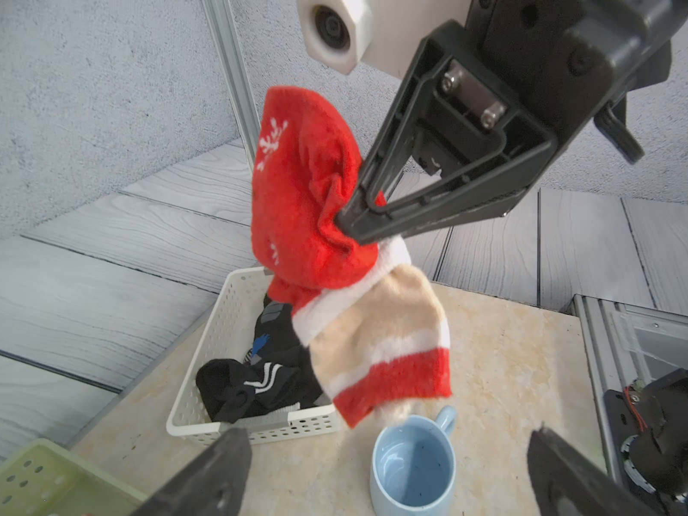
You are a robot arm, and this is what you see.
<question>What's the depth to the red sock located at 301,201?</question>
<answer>Around 11.6 cm</answer>
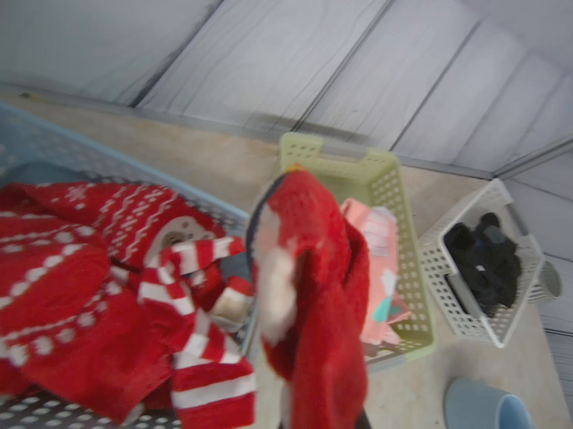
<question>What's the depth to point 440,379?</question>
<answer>Around 38.1 cm</answer>
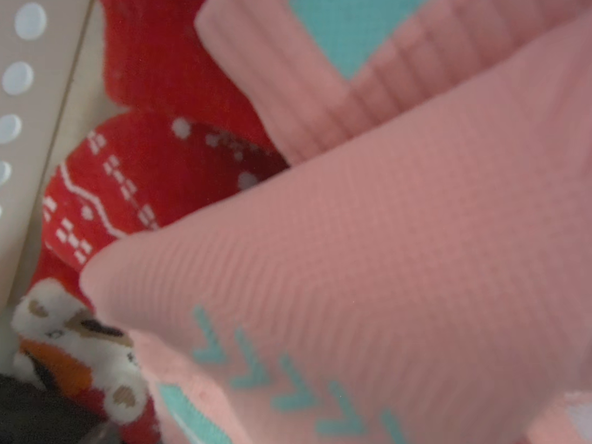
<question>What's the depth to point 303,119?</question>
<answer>Around 7.0 cm</answer>
